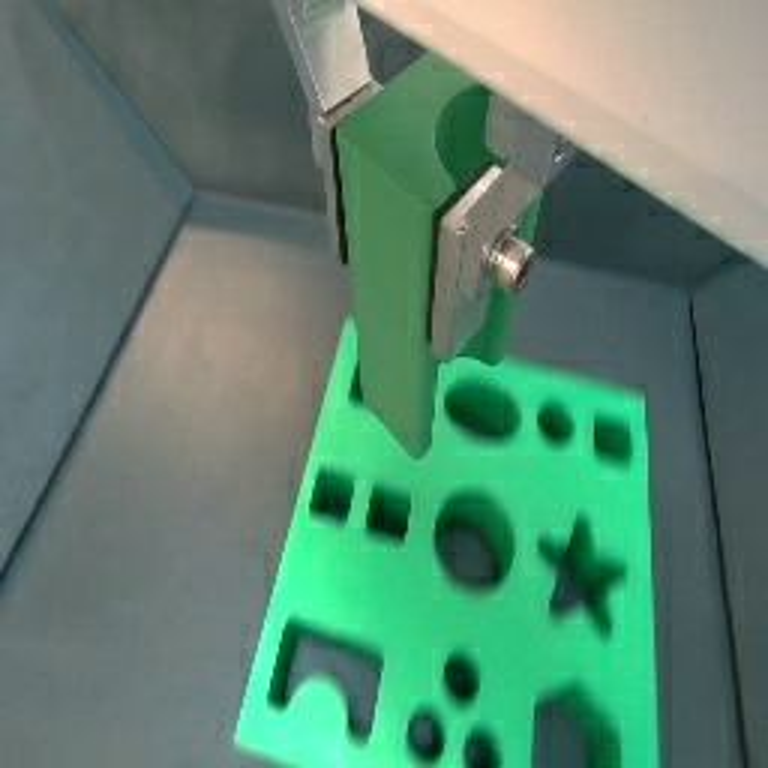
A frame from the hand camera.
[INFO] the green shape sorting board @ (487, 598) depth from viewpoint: 28.8 cm
